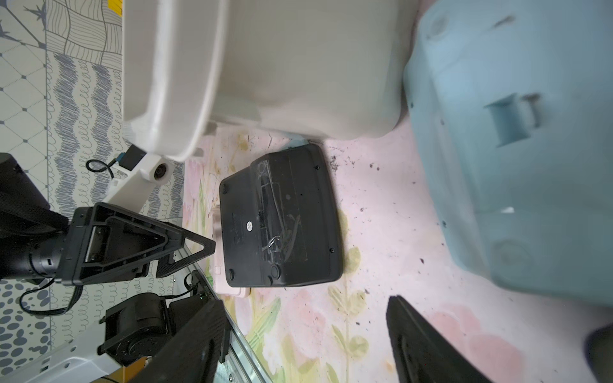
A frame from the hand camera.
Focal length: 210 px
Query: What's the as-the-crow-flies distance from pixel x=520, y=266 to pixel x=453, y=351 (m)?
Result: Looks like 0.037 meters.
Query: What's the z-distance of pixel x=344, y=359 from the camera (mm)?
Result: Its depth is about 190 millimeters.
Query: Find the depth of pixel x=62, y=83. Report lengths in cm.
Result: Close to 45.9 centimeters.
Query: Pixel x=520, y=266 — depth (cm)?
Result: About 7.3 centimeters.
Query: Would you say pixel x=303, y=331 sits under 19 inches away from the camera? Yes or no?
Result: Yes.
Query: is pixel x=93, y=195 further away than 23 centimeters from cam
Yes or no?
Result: Yes.
